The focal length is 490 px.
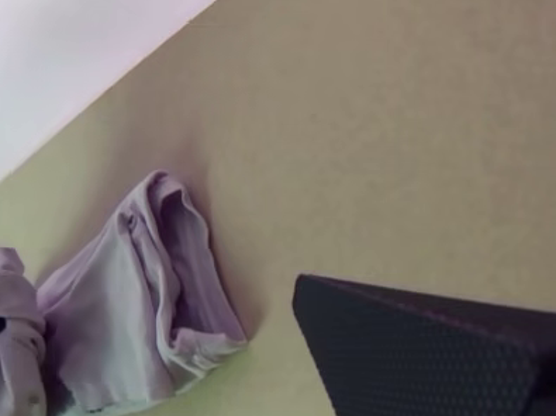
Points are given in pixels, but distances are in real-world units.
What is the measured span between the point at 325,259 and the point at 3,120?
1.473 feet

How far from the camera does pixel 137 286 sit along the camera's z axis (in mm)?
374

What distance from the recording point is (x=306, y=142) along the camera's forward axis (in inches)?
13.20

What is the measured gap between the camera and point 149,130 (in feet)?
1.45

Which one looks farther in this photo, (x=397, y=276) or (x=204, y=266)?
(x=204, y=266)

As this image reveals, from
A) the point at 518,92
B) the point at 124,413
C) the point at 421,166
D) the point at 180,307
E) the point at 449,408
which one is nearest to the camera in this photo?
the point at 449,408

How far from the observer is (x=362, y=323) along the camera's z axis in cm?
8.7

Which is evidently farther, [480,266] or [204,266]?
[204,266]

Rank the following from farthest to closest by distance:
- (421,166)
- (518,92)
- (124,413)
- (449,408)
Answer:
(124,413) > (421,166) > (518,92) > (449,408)

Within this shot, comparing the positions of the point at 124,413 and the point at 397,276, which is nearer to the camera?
the point at 397,276

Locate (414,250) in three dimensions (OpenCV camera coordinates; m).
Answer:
(0.083, 0.026, 0.282)

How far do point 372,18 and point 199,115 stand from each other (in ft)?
0.56

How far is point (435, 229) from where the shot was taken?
0.28 meters

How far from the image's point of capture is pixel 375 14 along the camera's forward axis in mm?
306

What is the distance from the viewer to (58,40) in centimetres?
42.6

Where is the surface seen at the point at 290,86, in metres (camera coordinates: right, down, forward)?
(0.011, -0.087, 0.345)

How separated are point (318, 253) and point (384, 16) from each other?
0.535 feet

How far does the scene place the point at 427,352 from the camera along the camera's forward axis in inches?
2.73

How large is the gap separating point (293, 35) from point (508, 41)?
163mm

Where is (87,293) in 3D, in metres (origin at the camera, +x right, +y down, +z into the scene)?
(-0.172, 0.082, 0.418)

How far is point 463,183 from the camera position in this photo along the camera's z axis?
266mm

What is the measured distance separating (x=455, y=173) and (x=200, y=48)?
249 millimetres

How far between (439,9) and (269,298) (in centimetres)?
22.5
